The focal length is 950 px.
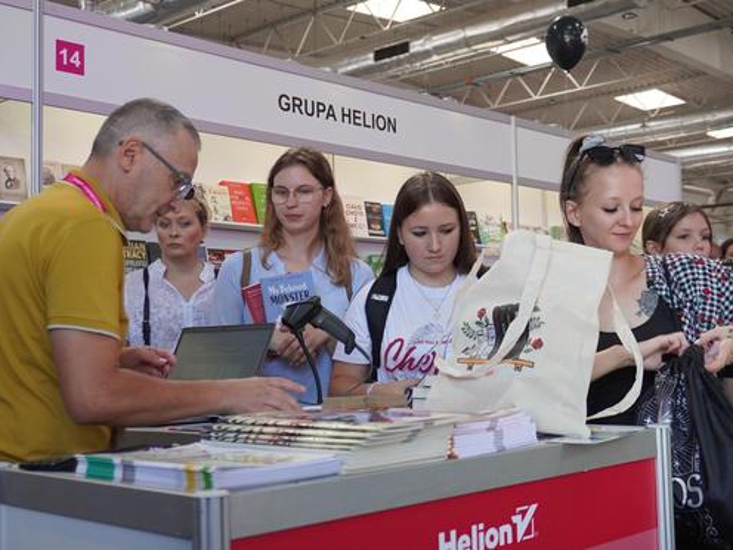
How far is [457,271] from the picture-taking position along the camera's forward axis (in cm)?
271

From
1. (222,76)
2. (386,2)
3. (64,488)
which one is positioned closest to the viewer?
(64,488)

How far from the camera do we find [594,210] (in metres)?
2.03

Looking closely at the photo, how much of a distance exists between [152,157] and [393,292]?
953 millimetres

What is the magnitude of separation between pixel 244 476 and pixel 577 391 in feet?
2.05

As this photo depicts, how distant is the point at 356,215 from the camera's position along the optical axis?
553 cm

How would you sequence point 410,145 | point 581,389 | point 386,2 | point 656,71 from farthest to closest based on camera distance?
point 656,71, point 386,2, point 410,145, point 581,389

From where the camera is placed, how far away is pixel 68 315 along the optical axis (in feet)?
5.07

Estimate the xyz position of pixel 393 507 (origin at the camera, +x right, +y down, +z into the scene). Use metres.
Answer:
(0.03, 0.28, 1.13)

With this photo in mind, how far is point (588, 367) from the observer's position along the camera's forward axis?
4.74 feet

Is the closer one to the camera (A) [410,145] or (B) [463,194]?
(A) [410,145]

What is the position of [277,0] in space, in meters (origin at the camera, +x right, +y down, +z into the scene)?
(-0.98, -3.01, 10.46)

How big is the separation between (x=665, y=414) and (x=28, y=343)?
113 centimetres

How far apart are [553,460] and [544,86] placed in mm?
12539

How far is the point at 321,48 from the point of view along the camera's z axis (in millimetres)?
11641

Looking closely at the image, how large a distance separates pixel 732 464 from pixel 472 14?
9.66m

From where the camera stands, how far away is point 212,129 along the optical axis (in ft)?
12.9

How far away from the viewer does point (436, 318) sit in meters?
2.55

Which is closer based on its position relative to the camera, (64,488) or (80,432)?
(64,488)

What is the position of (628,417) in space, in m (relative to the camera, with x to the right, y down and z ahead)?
(0.51, 0.28, 1.84)

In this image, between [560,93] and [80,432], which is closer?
[80,432]

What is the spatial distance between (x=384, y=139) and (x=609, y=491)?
11.0ft

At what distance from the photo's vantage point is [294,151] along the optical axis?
2916mm
